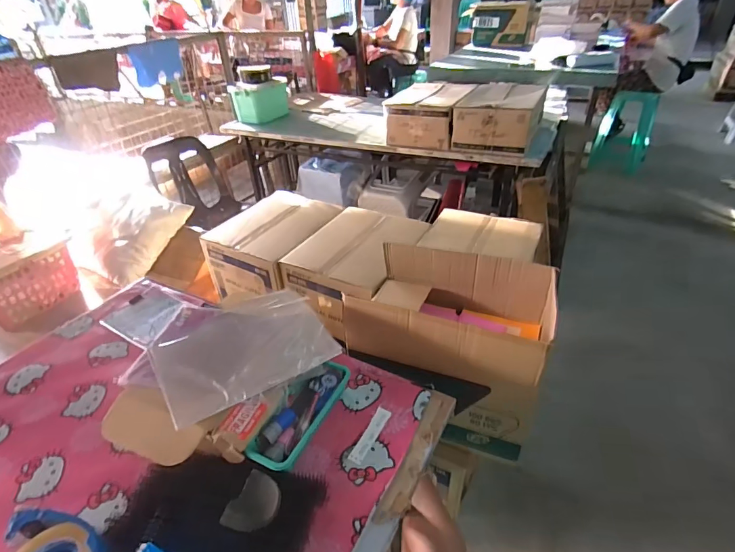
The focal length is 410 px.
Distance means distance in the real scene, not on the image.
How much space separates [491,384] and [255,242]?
0.826 m

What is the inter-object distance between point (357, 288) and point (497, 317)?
1.251 feet

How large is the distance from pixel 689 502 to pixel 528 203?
45.10 inches

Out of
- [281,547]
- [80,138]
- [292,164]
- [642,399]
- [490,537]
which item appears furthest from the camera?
[292,164]

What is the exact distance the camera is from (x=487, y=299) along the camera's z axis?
1.056m

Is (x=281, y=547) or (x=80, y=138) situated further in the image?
(x=80, y=138)

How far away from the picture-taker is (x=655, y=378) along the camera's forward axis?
1485 mm

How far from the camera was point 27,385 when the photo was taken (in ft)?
2.689

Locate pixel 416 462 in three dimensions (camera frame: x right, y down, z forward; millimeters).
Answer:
(80, 304, 652)

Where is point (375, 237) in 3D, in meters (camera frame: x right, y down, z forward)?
(0.025, -0.121, 1.305)

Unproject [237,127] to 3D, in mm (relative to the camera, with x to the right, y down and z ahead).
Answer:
(-723, -825, 2313)

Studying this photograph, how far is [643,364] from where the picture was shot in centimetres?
153.5

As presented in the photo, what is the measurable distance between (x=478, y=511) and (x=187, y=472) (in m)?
0.890

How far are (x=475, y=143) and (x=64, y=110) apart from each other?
5.443 ft

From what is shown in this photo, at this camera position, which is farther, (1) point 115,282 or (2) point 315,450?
(1) point 115,282

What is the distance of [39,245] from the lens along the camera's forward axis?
4.893 feet

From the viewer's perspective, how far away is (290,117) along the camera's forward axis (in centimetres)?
237.9

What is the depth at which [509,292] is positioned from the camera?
101.7 centimetres

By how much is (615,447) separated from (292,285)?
144.1 centimetres

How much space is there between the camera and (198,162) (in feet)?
7.239

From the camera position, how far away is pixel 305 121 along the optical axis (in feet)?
7.606

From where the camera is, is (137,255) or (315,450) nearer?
(315,450)

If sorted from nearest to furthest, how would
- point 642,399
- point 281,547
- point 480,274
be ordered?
1. point 281,547
2. point 480,274
3. point 642,399
